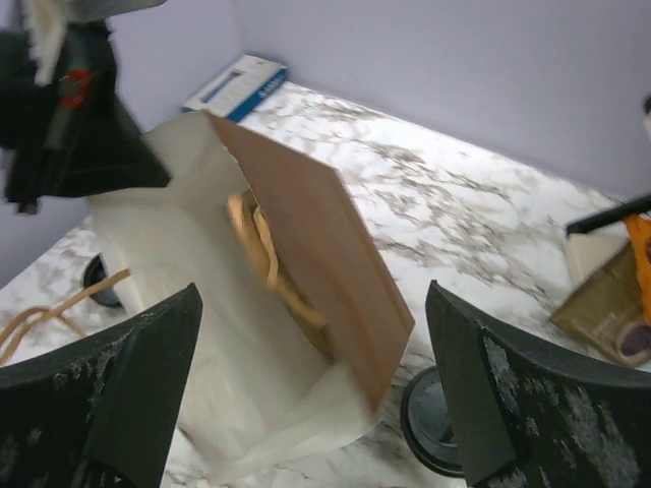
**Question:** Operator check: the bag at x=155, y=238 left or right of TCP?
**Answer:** left

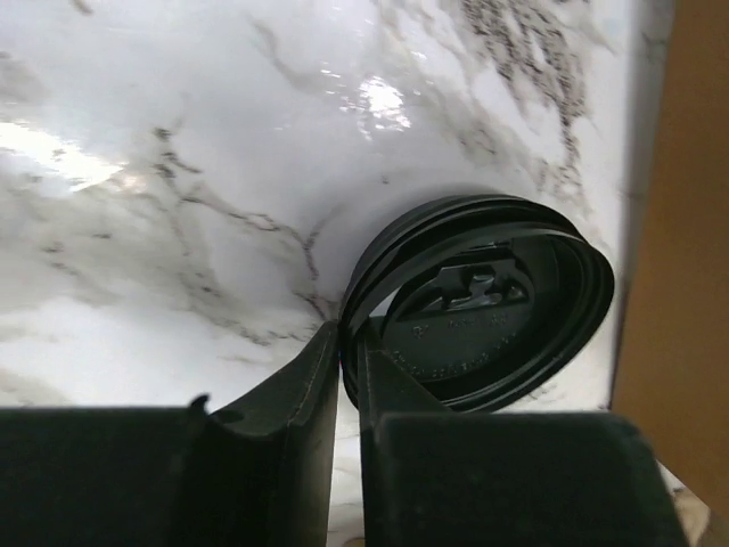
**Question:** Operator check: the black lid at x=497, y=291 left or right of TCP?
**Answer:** right

